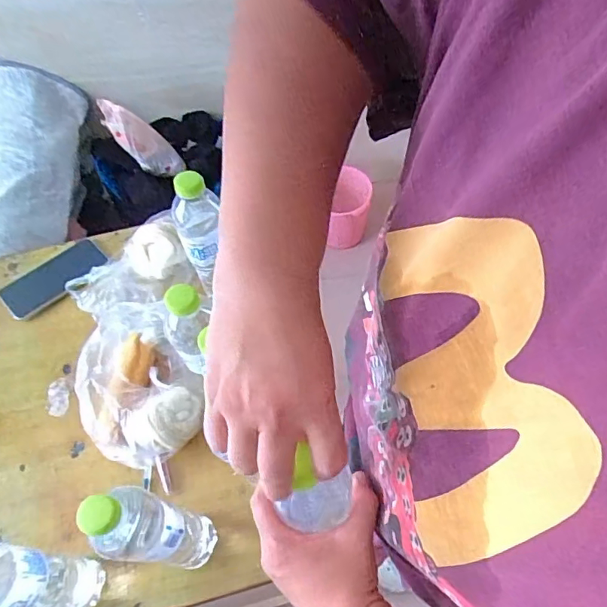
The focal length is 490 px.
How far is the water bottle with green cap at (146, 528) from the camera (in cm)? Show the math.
Endpoints: (75, 518), (217, 534)
Real size ≈ 14.2 cm
Apparent size = √((217 - 75)² + (534 - 518)²) = 143 px
Depth = focal length × real size / apparent size = 490 × 14.2 / 143 = 48.7 cm
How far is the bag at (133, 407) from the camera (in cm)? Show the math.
Endpoints: (139, 304), (139, 470)
Real size ≈ 21.8 cm
Apparent size = 470 - 304 = 166 px
Depth = focal length × real size / apparent size = 490 × 21.8 / 166 = 64.3 cm
